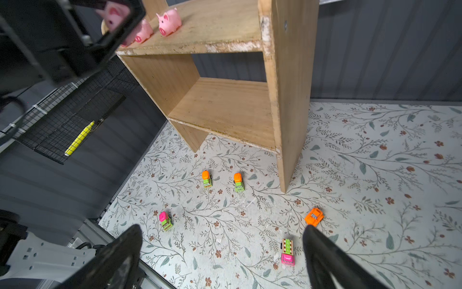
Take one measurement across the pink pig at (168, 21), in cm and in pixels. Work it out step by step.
Real span ≈ 4.1 cm
Opposite edges: (159, 25), (180, 18)
Apparent span = √((180 − 159)² + (25 − 18)²) = 22 px
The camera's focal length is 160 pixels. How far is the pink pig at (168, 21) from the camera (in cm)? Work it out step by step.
Depth = focal length × real span ÷ apparent span = 160 × 4.1 ÷ 22 = 29.8 cm
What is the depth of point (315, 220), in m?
0.408
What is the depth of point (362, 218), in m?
0.397
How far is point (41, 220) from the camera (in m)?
0.577
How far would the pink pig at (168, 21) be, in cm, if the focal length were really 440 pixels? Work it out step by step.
Depth = focal length × real span ÷ apparent span = 440 × 4.1 ÷ 22 = 82.0 cm
